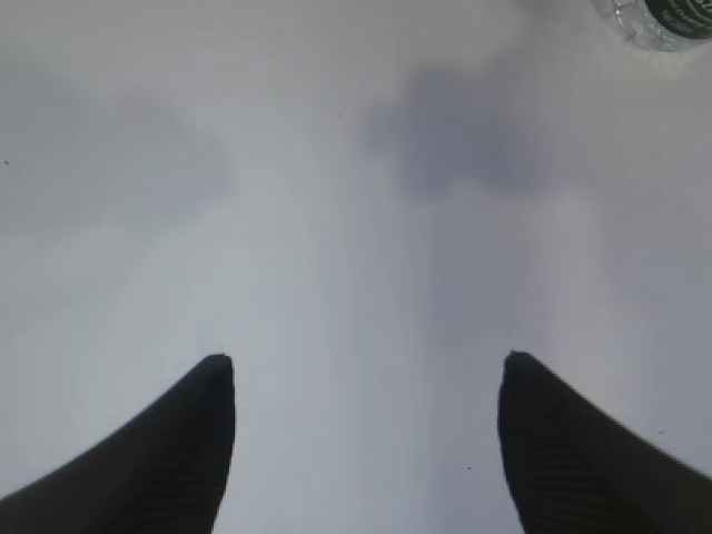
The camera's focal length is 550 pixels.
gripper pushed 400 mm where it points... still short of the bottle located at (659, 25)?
no
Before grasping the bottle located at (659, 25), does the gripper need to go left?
no
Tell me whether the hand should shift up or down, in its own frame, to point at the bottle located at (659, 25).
up
